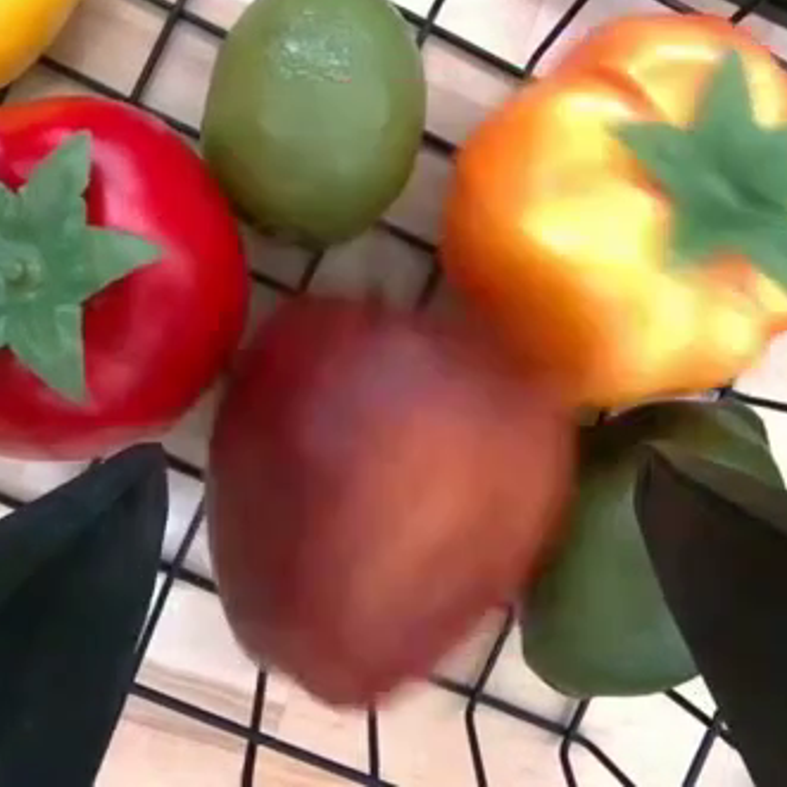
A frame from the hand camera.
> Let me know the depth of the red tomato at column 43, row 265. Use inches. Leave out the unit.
4.9
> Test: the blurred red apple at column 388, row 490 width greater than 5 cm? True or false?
True
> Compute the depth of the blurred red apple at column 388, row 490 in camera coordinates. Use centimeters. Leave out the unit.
13.0
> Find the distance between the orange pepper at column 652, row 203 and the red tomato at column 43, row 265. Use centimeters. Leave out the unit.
10.8
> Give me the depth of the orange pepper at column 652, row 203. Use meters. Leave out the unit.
0.143
